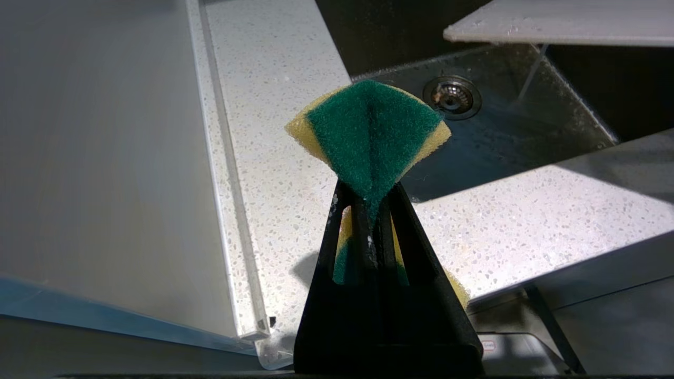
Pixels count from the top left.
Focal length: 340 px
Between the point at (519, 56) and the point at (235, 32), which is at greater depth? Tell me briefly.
Looks like the point at (519, 56).

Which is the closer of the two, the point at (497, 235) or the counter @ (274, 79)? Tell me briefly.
The point at (497, 235), I think.

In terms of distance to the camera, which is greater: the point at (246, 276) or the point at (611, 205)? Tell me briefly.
The point at (611, 205) is further away.

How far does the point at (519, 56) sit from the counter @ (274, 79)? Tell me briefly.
Best guess: 59.6 centimetres.

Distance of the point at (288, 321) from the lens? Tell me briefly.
Roughly 29.0 centimetres from the viewpoint.

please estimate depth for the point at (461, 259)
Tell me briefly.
Somewhere near 31.0 centimetres.

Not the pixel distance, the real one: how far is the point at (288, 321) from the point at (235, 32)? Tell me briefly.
That's roughly 39.2 centimetres.

